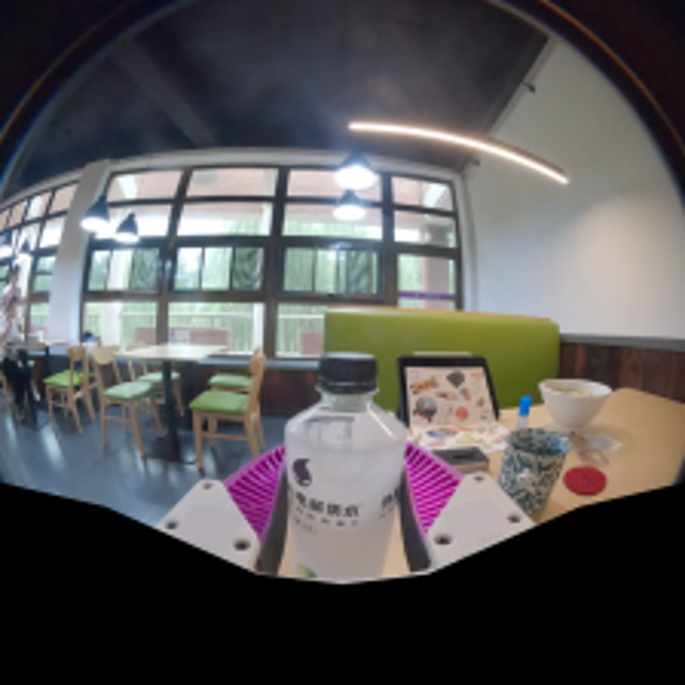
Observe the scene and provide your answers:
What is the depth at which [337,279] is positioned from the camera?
3.06m

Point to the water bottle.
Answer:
[340, 484]

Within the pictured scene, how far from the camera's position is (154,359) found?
153.5cm

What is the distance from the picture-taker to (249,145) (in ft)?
8.08

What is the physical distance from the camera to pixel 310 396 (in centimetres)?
287.1

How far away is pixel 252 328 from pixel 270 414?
99.9cm

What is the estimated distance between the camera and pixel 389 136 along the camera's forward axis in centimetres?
245.1

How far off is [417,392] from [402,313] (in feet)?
2.25

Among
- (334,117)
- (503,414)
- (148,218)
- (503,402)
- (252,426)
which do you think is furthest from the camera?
(148,218)

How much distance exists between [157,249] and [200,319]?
107.3 cm

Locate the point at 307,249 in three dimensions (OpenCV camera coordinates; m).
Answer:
(-0.431, -1.074, 2.984)

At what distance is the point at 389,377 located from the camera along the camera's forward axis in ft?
3.99

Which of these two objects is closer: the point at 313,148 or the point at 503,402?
the point at 503,402

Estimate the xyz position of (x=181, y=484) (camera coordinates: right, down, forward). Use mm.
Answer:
(-1060, 939, 1306)

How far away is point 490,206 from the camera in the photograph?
230.6 cm

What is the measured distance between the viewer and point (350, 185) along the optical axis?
1899 millimetres

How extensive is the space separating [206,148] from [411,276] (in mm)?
3089

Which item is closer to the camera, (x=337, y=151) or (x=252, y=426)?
(x=252, y=426)
